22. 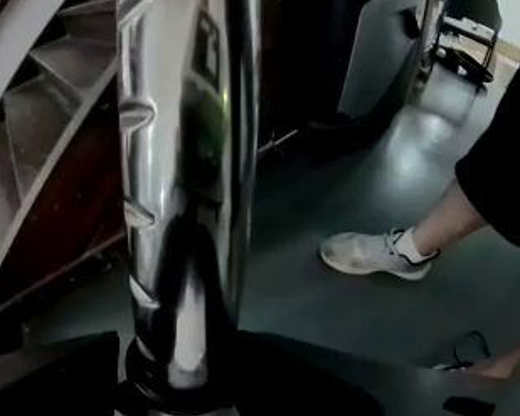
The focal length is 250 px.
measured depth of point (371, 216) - 830 mm
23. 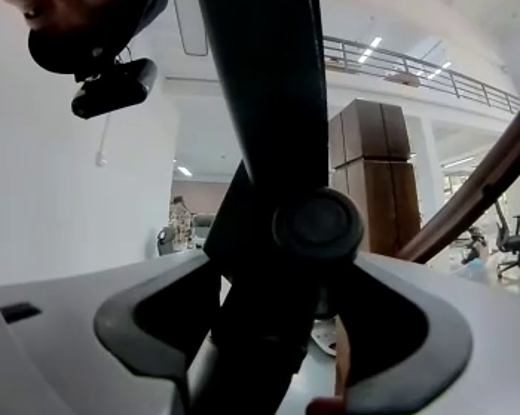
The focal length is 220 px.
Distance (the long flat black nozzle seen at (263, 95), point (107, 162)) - 1847 mm
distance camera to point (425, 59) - 2931 mm
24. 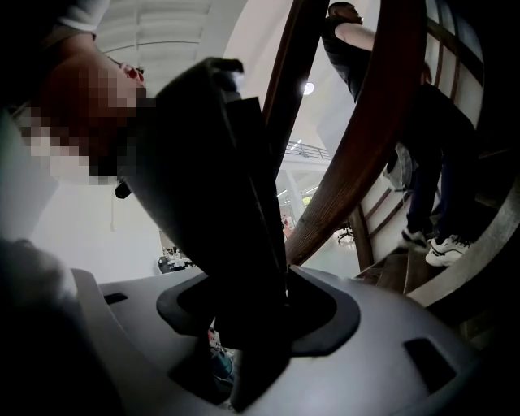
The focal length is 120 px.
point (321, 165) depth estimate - 4134 mm
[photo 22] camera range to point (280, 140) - 890 mm
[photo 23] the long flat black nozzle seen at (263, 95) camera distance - 61 mm
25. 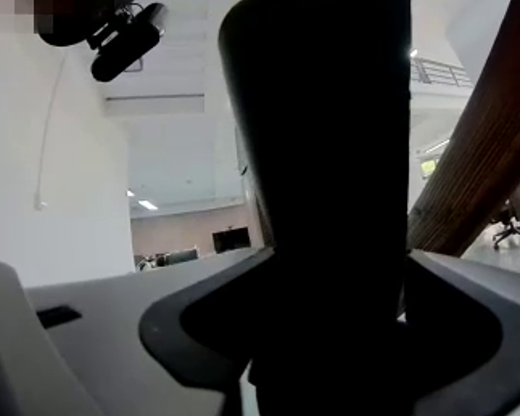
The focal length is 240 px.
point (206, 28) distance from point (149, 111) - 1292 mm
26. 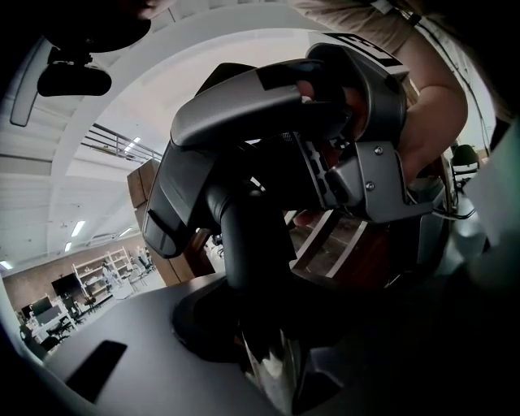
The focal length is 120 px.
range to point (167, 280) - 374 mm
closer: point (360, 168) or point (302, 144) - Point (360, 168)
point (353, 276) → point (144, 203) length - 1063 mm
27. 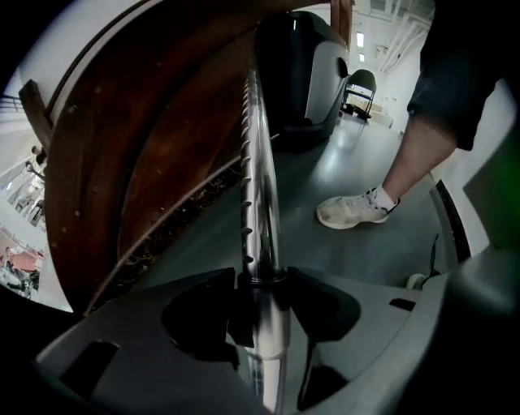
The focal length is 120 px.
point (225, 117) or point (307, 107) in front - Point (225, 117)
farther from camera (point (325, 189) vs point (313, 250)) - Point (325, 189)
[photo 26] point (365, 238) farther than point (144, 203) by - 179 mm
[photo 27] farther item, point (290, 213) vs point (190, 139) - Point (290, 213)
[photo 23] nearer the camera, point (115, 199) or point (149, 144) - Point (115, 199)
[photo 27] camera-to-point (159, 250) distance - 313 mm
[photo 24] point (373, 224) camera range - 1045 mm
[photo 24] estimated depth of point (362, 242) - 1106 mm
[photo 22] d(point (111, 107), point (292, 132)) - 650 mm
